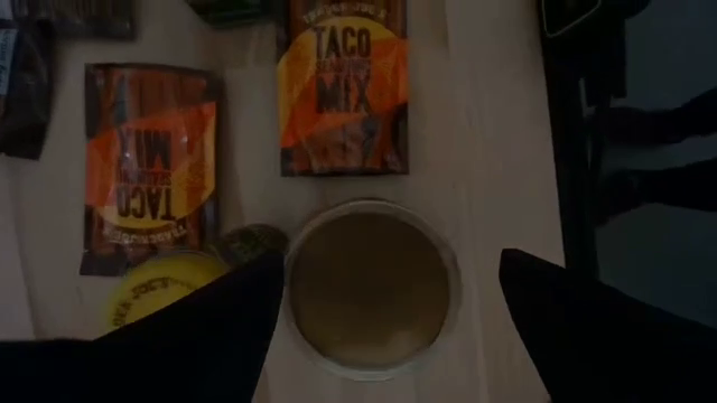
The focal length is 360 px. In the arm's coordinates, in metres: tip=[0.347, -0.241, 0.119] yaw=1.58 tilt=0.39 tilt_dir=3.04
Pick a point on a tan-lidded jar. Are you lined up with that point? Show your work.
Tan-lidded jar: pixel (370, 286)
Going straight down, the gripper lands at: (392, 266)
Gap right in the picture ≈ -0.006 m
Gap up in the picture ≈ -0.007 m
Picture right, in the arm's axes = (cos(yaw), sin(yaw)) = (cos(1.58), sin(1.58)) = (-0.009, 1.000)
Picture up, in the arm's axes = (-sin(yaw), cos(yaw)) = (-1.000, -0.009)
Move = gap right × picture right + gap up × picture up = -0.006 × (-0.009, 1.000) + (-0.007) × (-1.000, -0.009) = (0.007, -0.006) m
Goal = tip + move = (0.347, -0.241) + (0.007, -0.006) = (0.354, -0.247) m
Length of the move = √(0.007² + (-0.006)²) = 0.009 m
Lined up (within 0.02 m)? 0.009 < 0.02, so yes
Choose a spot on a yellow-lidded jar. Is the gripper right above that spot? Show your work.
Yellow-lidded jar: pixel (157, 297)
Going straight down, the gripper lands at: (392, 266)
Gap right in the picture ≈ -0.074 m
Gap up in the picture ≈ -0.010 m
Picture right, in the arm's axes = (cos(yaw), sin(yaw)) = (cos(1.58), sin(1.58)) = (-0.009, 1.000)
Picture up, in the arm's axes = (-sin(yaw), cos(yaw)) = (-1.000, -0.009)
Move = gap right × picture right + gap up × picture up = -0.074 × (-0.009, 1.000) + (-0.010) × (-1.000, -0.009) = (0.011, -0.074) m
Goal = tip + move = (0.347, -0.241) + (0.011, -0.074) = (0.358, -0.315) m
Length of the move = √(0.011² + (-0.074)²) = 0.075 m
Lined up (within 0.02 m)? 0.075 ≥ 0.02, so no
